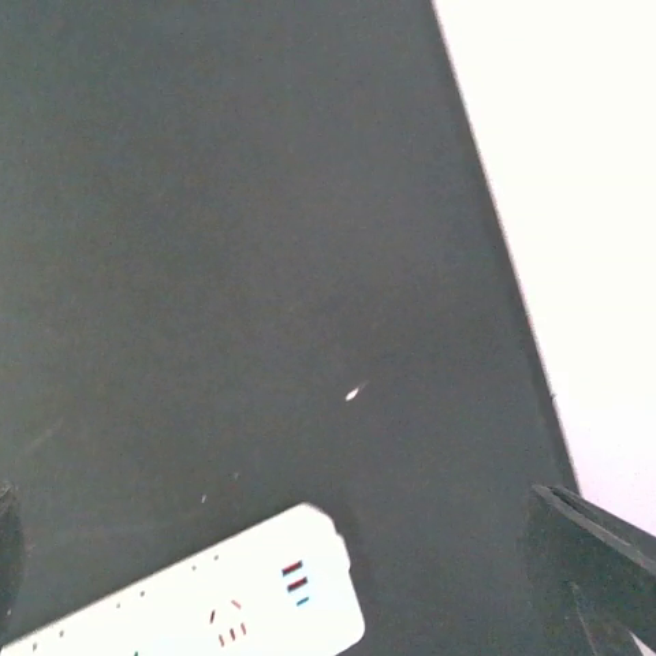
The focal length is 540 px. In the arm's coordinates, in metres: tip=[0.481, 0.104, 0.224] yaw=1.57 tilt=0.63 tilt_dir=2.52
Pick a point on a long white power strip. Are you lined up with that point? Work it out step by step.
Long white power strip: pixel (269, 591)
Spot straight below the gripper: (120, 409)
Offset right in the image ≈ 0.079 m
Offset up in the image ≈ -0.103 m
Image right, in the arm's axes = (cos(yaw), sin(yaw)) = (cos(1.57), sin(1.57)) = (0.001, 1.000)
Image up, in the arm's axes = (-sin(yaw), cos(yaw)) = (-1.000, 0.001)
Move = offset right · image right + offset up · image up = 0.079 · (0.001, 1.000) + (-0.103) · (-1.000, 0.001) = (0.103, 0.079) m
New position = tip + move = (0.481, 0.104) + (0.103, 0.079) = (0.584, 0.183) m
Length of the move = √(0.103² + 0.079²) = 0.130 m
Lined up (within 0.02 m)? 0.130 ≥ 0.02, so no
